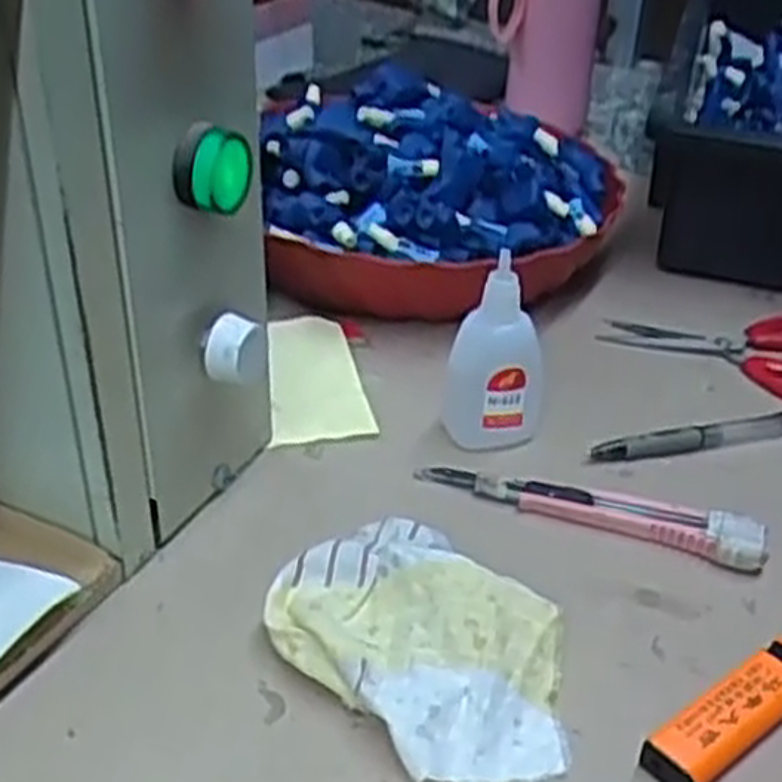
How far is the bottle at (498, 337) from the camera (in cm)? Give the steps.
Edges: (503, 248), (502, 449)
Actual size across the line of sight ≈ 8.9 cm
Apparent size = √((503 − 502)² + (449 − 248)²) = 201 px
Focal length ≈ 1120 px
Depth = focal length × actual size / apparent size = 1120 × 8.9 / 201 = 49.6 cm
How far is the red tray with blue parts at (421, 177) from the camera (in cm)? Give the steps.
Edges: (263, 190), (625, 190)
Actual size across the line of sight ≈ 20.7 cm
Apparent size = 625 − 263 = 362 px
Depth = focal length × actual size / apparent size = 1120 × 20.7 / 362 = 64.0 cm
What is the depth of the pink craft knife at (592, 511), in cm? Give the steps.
Edges: (426, 467), (766, 562)
Actual size across the line of sight ≈ 15.1 cm
Apparent size = √((766 − 426)² + (562 − 467)²) = 353 px
Depth = focal length × actual size / apparent size = 1120 × 15.1 / 353 = 47.9 cm
